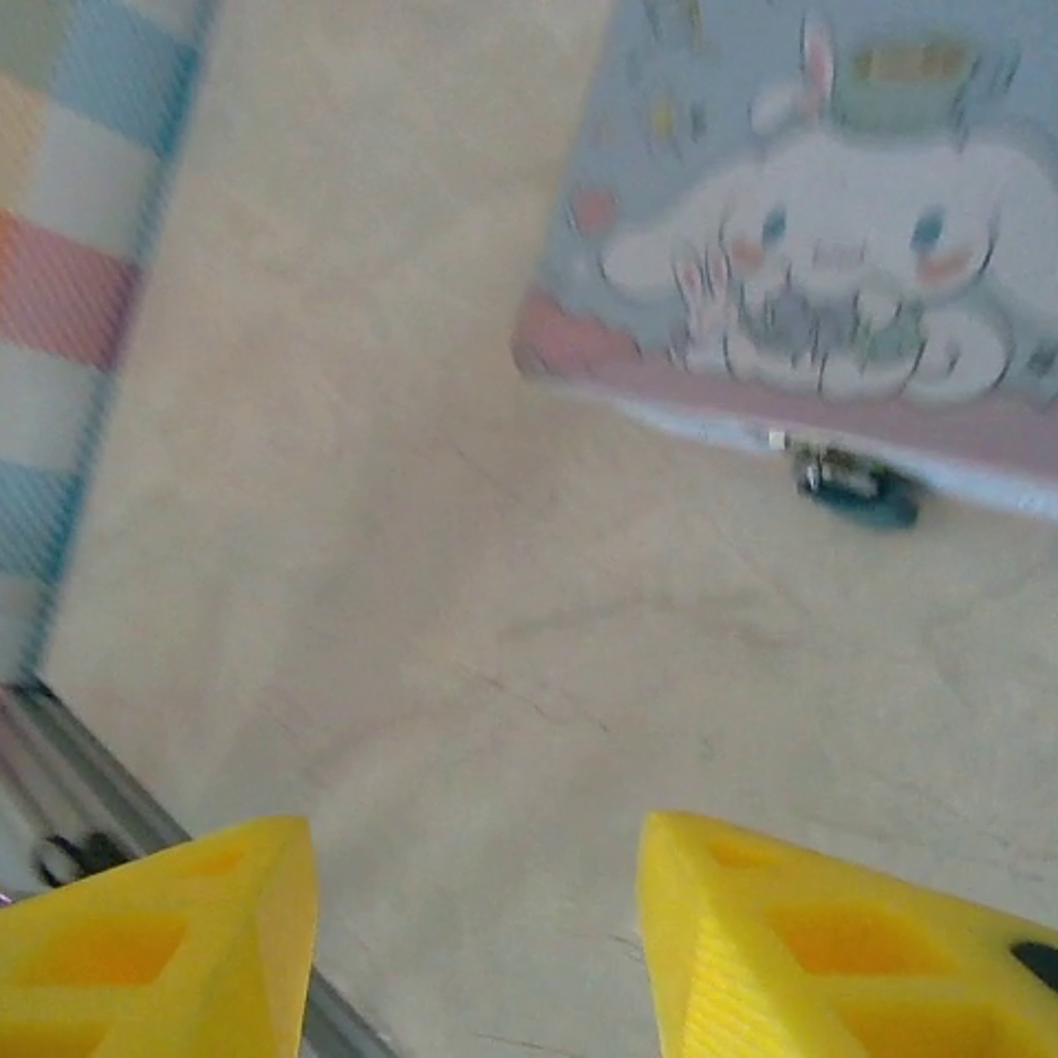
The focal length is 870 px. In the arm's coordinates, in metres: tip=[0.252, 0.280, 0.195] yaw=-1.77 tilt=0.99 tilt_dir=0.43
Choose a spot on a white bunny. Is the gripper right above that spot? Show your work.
White bunny: pixel (838, 263)
Going straight down, the gripper lands at: (948, 811)
Error right in the picture ≈ 0.016 m, ignoring height (the point only appears left of the landing spot because of the viewpoint)
Error up in the picture ≈ 0.116 m
Picture right, in the arm's axes = (cos(yaw), sin(yaw)) = (cos(-1.77), sin(-1.77)) = (-0.198, -0.980)
Picture up, in the arm's axes = (-sin(yaw), cos(yaw)) = (0.980, -0.198)
Move = error right × picture right + error up × picture up = 0.016 × (-0.198, -0.980) + 0.116 × (0.980, -0.198) = (0.111, -0.039) m
Goal = tip + move = (0.252, 0.280) + (0.111, -0.039) = (0.363, 0.241) m
Distance to move = √(0.111² + (-0.039)²) = 0.118 m
Lined up (within 0.02 m)? 0.118 ≥ 0.02, so no
